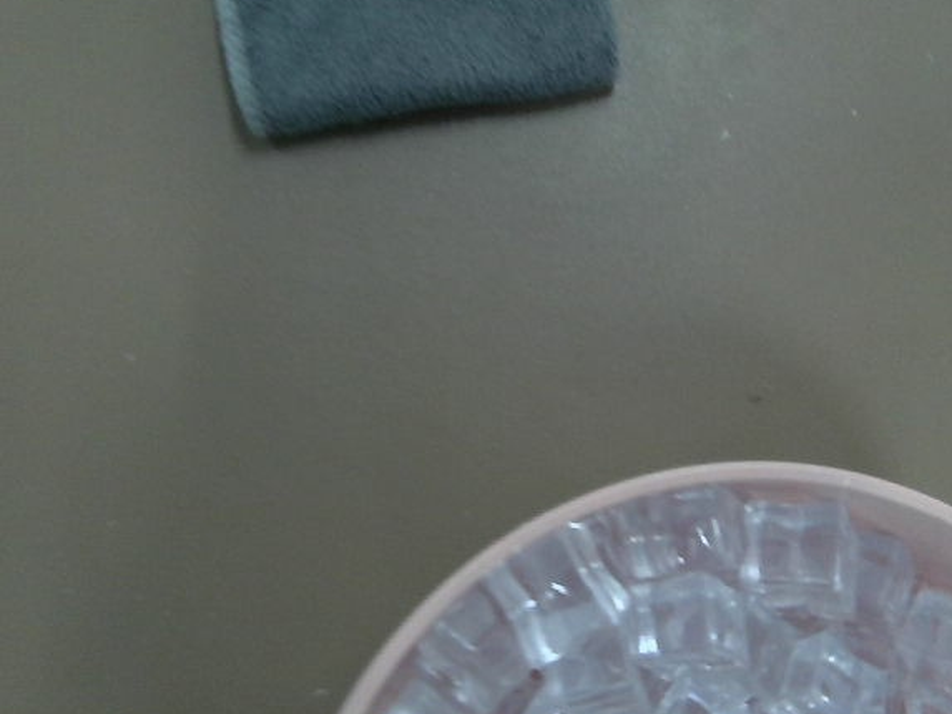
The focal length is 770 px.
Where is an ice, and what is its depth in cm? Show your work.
Location: (799, 528)
Edge pixels: (743, 560), (856, 560)
Size in pixels = 856 - 743 = 113 px
True size: about 2.8 cm
Depth = focal length * true size / size in pixels = 770 * 2.8 / 113 = 19.1 cm
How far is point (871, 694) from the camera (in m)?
0.19
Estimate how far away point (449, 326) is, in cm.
25.5
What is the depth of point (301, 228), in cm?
25.2
